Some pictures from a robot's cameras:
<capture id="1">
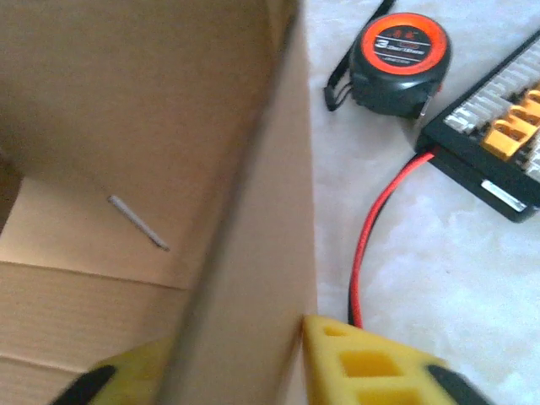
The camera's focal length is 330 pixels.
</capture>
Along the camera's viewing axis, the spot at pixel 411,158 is 0.192 meters out.
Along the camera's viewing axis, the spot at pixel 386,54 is 0.183 meters out.
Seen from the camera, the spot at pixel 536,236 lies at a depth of 0.163 meters.
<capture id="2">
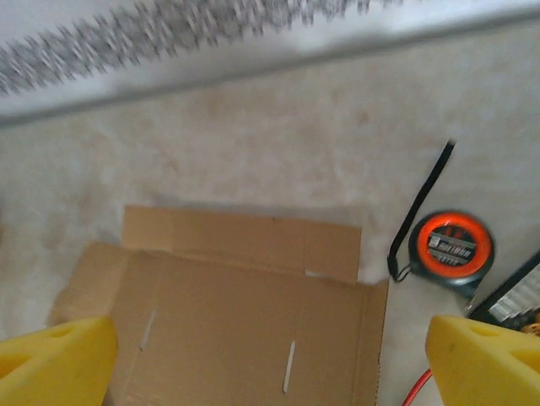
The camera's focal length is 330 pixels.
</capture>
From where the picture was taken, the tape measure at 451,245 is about 0.229 meters away.
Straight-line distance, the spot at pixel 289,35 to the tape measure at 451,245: 0.292 meters.
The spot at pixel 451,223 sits 0.233 meters from the camera.
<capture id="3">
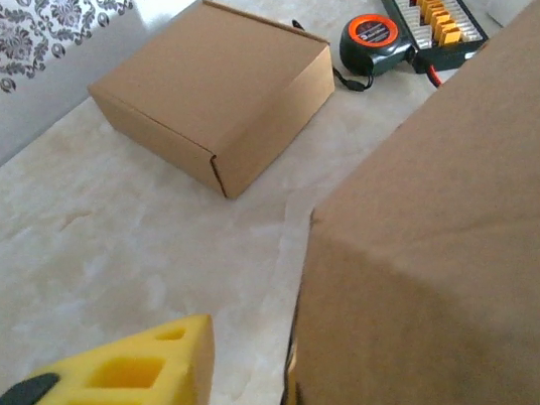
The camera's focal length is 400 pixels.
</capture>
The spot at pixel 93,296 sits 0.286 meters from the camera.
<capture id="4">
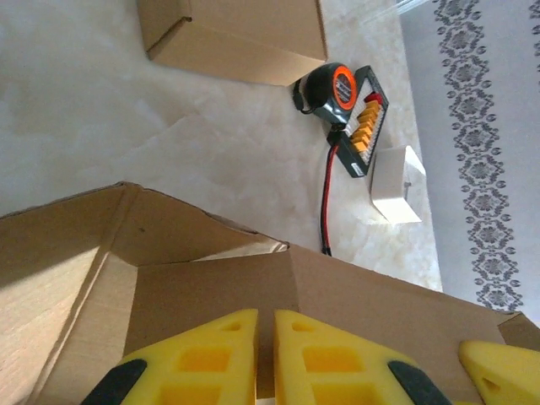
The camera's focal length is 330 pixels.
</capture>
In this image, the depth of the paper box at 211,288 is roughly 0.104 meters.
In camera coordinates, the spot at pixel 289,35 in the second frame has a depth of 0.384 meters.
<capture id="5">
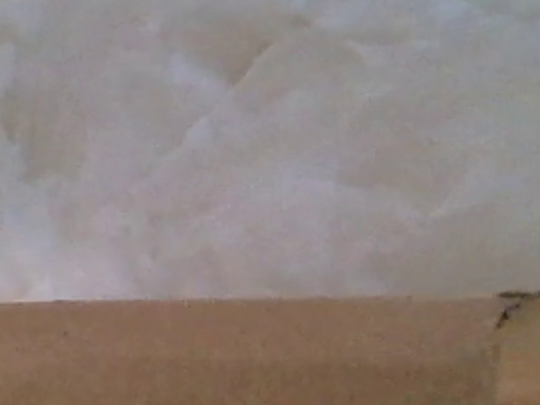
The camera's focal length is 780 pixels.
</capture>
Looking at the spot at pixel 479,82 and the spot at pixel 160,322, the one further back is the spot at pixel 479,82.
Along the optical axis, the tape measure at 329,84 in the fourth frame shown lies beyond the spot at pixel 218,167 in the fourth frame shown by 0.064 meters.
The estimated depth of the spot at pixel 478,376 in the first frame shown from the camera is 0.140 meters.
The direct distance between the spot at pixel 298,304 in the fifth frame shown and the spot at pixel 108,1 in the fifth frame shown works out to 0.234 meters.
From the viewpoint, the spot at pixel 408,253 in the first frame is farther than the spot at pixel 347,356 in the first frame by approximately 0.098 meters.
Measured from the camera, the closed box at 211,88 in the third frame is 0.316 meters away.
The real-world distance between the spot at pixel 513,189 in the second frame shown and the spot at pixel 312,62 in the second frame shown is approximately 0.254 meters.
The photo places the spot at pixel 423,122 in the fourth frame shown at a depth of 0.653 meters.
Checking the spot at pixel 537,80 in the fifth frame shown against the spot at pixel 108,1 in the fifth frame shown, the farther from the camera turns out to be the spot at pixel 108,1 in the fifth frame shown.
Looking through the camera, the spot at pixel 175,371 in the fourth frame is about 0.063 meters away.
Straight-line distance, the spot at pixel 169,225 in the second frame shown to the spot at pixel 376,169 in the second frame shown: 0.215 meters.
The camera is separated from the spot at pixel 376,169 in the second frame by 0.309 meters.
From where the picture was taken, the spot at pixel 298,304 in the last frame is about 0.080 meters away.
